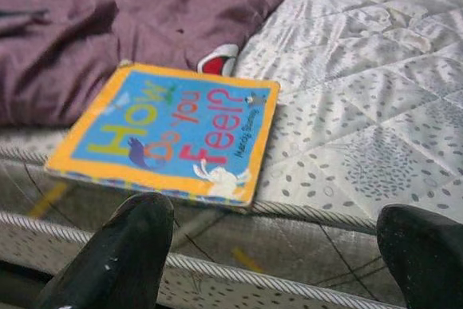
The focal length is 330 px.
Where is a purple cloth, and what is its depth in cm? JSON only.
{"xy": [62, 47], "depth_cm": 35.9}
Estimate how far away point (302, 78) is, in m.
0.421
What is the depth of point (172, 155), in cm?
29.9
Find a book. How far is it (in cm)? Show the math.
Location: (178, 133)
Edge pixels: (82, 115), (264, 146)
Span in the image = sqrt((264 - 82)^2 + (146 - 115)^2) = 185 px
True span: about 18.9 cm
Depth = focal length * true span / span in the image = 330 * 18.9 / 185 = 33.7 cm
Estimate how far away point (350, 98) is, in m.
0.387
